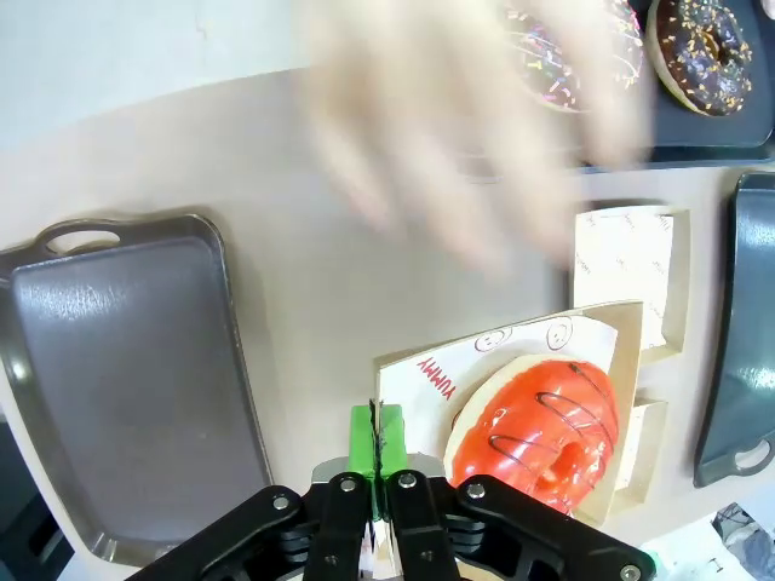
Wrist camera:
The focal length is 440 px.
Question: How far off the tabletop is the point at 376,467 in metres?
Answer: Roughly 0.244m.

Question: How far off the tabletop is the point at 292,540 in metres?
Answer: Roughly 0.271m.

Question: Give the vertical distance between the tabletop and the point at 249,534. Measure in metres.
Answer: Roughly 0.277m.

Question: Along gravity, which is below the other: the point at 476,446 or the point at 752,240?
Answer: The point at 752,240.

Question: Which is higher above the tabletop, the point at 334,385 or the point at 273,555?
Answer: The point at 273,555.

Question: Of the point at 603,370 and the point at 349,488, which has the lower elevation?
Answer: The point at 603,370.

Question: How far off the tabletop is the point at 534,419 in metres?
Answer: Roughly 0.206m.

